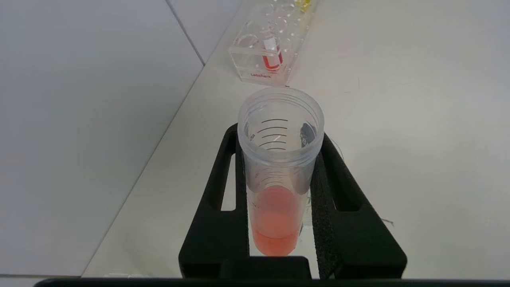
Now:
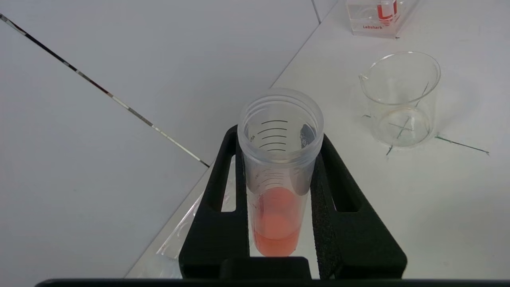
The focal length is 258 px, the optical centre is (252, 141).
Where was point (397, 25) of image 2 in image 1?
[284, 74]
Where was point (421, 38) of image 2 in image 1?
[310, 87]
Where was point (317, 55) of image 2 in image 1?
[206, 105]
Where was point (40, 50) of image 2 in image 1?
out of view
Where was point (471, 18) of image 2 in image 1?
[349, 68]
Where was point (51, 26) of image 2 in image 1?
out of view
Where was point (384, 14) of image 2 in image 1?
[270, 64]
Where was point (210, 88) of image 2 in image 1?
[59, 177]
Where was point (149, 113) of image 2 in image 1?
out of view
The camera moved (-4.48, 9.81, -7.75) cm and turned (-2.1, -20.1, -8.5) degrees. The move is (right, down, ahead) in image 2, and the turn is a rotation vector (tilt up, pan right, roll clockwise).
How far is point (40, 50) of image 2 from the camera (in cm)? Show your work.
Same point in image 1: out of view, so can't triangulate
Estimated depth ≈ 28.7 cm
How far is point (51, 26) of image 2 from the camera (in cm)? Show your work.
Same point in image 1: out of view, so can't triangulate
Estimated depth ≈ 28.5 cm
